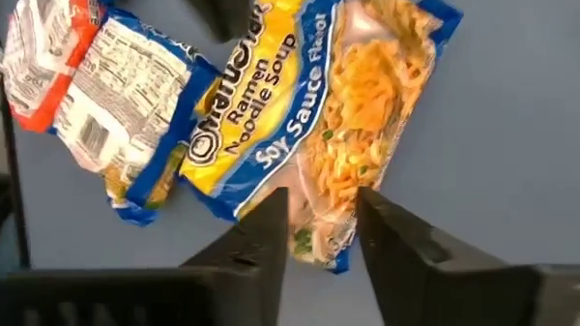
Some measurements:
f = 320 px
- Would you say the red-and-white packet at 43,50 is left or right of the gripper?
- left
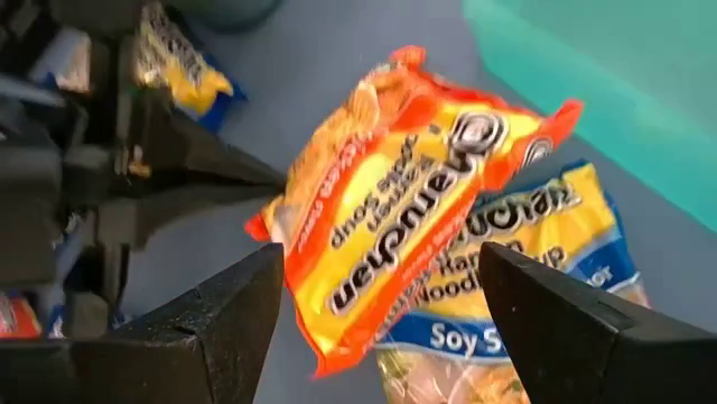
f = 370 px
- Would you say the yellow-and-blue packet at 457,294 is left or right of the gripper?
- right
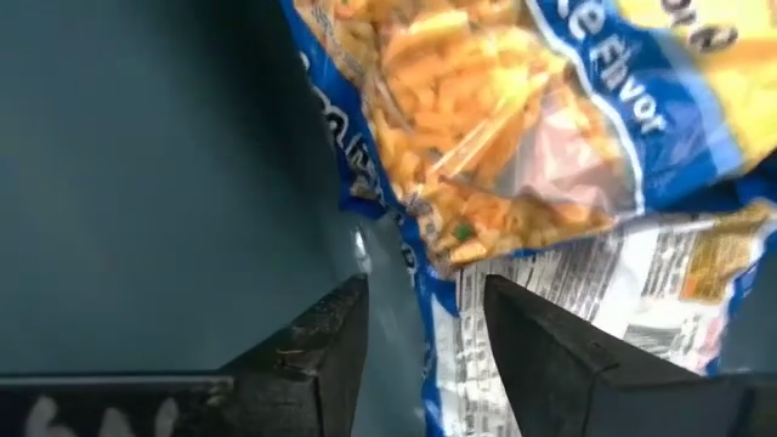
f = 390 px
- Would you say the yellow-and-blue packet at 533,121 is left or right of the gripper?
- right
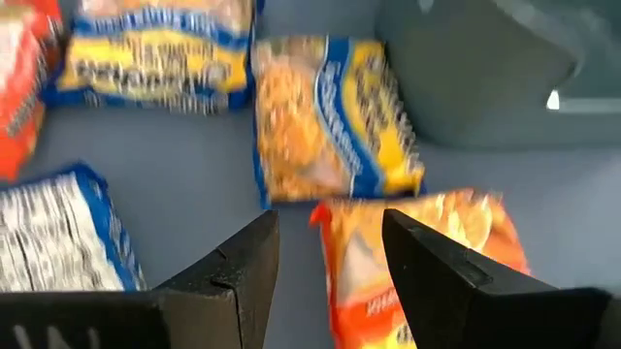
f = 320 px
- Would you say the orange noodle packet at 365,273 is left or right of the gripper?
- right
